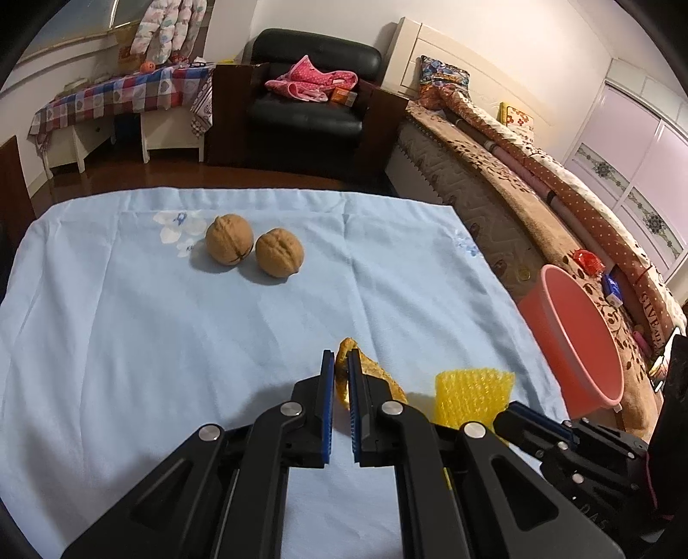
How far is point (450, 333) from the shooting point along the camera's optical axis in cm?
20.8

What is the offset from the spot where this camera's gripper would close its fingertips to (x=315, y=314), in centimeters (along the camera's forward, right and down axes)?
(5.3, -1.9, -1.9)

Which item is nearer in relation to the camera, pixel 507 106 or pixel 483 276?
pixel 483 276

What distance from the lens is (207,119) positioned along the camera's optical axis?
2.972 ft

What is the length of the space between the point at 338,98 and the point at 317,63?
0.29 m

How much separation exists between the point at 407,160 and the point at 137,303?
121.2 centimetres

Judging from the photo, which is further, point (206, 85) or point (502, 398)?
point (206, 85)

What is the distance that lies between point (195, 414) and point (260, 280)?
103 mm

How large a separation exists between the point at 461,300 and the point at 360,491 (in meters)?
0.19

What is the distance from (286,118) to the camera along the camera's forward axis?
3.267 ft

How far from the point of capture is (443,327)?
0.21m

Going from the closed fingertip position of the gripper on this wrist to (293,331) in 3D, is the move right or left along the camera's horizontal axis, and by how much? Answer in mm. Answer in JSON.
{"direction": "left", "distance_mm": 32}

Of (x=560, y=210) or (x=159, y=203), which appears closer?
(x=159, y=203)

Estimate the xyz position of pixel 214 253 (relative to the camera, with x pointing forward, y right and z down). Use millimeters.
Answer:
(171, -91, -27)

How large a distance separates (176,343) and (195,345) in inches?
0.49

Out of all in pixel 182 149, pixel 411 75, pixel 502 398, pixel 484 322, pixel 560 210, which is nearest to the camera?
pixel 502 398

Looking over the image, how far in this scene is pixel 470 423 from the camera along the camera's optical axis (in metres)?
0.07

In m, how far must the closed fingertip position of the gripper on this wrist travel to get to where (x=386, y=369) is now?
0.06

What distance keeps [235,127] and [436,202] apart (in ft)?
3.13

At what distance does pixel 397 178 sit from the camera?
1.19 m

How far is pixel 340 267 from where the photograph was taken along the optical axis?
0.705ft

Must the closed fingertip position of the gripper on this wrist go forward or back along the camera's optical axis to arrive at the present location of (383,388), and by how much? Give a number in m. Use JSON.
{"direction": "back", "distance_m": 0.036}

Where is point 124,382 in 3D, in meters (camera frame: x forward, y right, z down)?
(0.110, -0.129, 0.053)

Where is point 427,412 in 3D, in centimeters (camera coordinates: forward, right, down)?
(15.9, 5.7, 8.1)

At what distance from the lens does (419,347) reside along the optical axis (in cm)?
19.2

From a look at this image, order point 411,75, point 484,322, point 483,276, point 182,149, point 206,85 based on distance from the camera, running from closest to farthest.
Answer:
point 484,322, point 483,276, point 206,85, point 182,149, point 411,75

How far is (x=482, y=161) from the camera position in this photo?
0.71 meters
